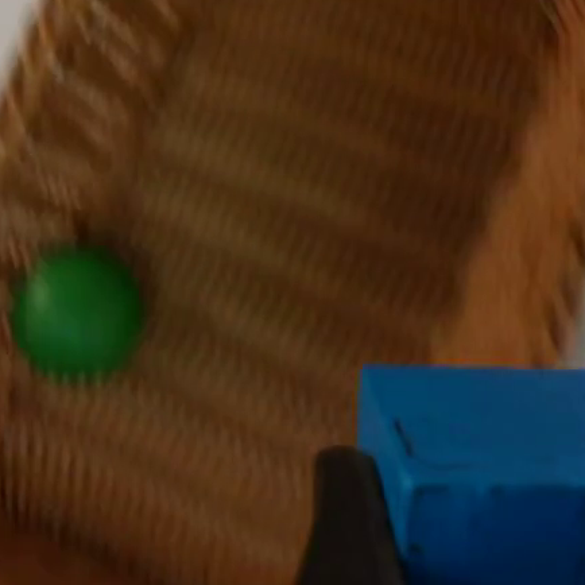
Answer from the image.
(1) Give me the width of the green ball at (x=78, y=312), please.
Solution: 4.4 cm
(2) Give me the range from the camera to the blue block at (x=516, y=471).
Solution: 10.2 cm
